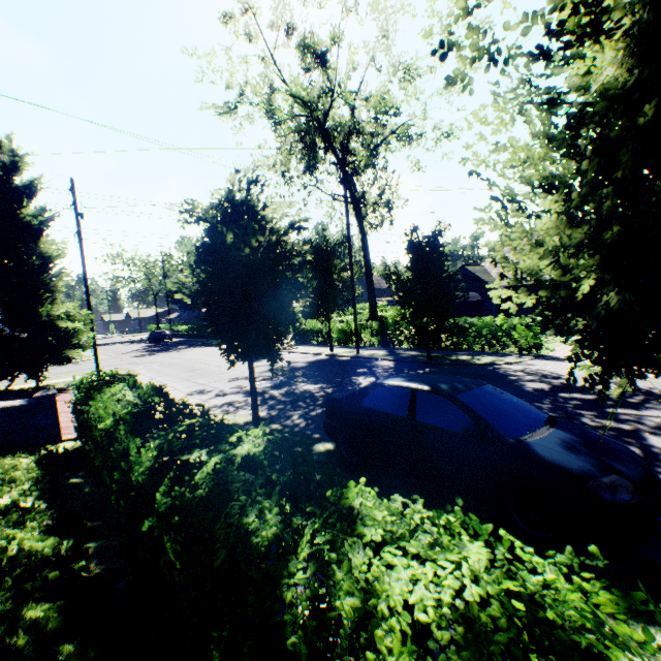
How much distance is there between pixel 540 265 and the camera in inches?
115

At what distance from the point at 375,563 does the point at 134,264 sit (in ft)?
244

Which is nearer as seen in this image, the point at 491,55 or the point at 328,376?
the point at 491,55

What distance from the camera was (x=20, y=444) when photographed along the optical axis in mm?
8047

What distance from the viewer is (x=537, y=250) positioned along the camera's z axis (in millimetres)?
2861

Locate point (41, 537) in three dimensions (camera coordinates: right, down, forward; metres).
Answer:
(-3.56, 2.56, 4.08)

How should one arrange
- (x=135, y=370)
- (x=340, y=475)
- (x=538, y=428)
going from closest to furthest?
(x=538, y=428)
(x=340, y=475)
(x=135, y=370)

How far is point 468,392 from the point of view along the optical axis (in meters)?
5.05

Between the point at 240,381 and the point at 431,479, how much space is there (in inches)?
452

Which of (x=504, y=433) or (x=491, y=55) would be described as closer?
(x=491, y=55)

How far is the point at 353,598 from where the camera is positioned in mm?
1487

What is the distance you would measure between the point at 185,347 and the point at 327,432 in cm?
3193

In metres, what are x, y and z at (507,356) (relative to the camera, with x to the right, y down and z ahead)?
(8.05, 1.20, 15.02)

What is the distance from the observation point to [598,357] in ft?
10.00

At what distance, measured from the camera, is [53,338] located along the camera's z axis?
1573 centimetres

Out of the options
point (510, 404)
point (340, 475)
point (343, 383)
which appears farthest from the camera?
point (343, 383)

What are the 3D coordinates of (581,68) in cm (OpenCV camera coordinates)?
(177, -184, 233)

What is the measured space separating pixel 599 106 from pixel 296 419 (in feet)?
27.8

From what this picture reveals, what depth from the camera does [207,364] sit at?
21344mm

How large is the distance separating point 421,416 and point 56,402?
358 inches

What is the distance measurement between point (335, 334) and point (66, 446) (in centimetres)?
1810

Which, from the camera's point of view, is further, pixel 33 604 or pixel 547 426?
pixel 547 426

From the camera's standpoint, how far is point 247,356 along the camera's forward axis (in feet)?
28.0
